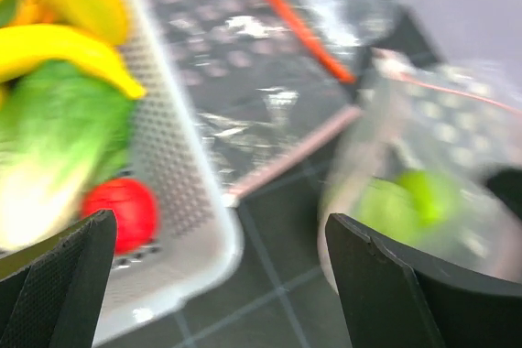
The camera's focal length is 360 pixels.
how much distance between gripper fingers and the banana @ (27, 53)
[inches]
Roughly 9.0 in.
